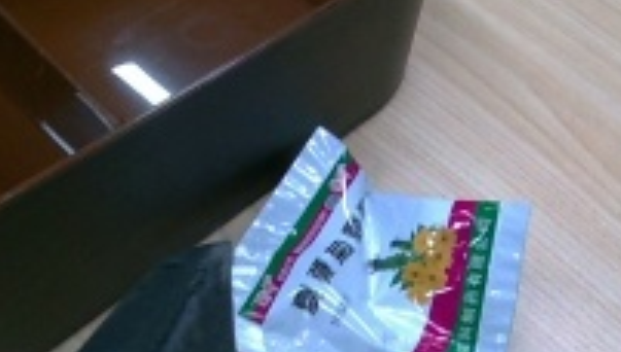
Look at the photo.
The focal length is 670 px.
Prompt: How far away from the viewer does the small foil packet @ column 387, row 285 sit? In inches, please.
Response: 7.4

Prompt: Give the depth of the box @ column 190, row 162 relative to the camera. In inches, please.
Response: 6.6

Prompt: Determine the distance from pixel column 78, row 165 to the box @ column 190, row 162. In inches, please.
Response: 1.3

Prompt: Find the depth of pixel column 254, row 254. In inches, please.
Response: 7.4

Prompt: Which is farther away in this picture, pixel column 20, row 16 or pixel column 613, row 347?
Response: pixel column 20, row 16

Prompt: For this image, determine the depth of pixel column 415, row 338. In inches, please.
Response: 7.1

